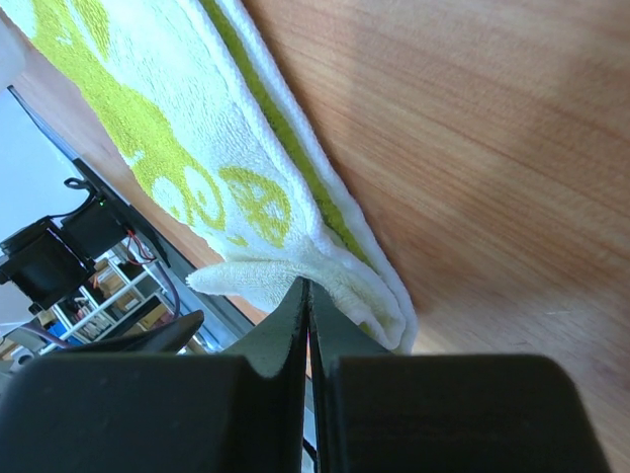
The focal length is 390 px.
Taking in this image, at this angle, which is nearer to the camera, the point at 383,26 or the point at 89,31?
the point at 383,26

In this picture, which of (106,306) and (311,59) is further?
(106,306)

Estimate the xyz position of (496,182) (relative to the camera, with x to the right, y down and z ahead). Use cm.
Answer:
(3.1, -0.9, 6.8)

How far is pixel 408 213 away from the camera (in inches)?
3.58

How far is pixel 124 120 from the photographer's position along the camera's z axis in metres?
0.164

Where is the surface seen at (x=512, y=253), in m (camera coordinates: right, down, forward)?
(0.038, 0.003, 0.076)

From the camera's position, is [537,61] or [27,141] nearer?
[537,61]

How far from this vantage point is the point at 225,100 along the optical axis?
96 mm

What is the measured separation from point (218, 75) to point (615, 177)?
0.082 metres

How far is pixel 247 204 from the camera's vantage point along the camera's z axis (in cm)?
12.2

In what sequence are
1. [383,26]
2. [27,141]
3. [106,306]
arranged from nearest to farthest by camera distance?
[383,26], [27,141], [106,306]

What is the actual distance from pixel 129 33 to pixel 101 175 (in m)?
0.433

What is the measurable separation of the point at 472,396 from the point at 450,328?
0.276ft

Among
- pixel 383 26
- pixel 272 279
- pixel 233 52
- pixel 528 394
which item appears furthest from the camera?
pixel 272 279

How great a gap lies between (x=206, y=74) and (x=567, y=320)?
0.097m

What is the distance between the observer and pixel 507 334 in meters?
0.094

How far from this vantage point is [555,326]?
80 millimetres

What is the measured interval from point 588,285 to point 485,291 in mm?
23

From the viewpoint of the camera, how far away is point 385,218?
0.099m

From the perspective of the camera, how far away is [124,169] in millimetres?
337

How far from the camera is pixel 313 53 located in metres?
0.079

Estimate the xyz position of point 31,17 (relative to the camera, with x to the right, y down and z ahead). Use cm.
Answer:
(-11.3, -8.7, 15.3)

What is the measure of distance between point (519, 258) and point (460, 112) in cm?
3.1
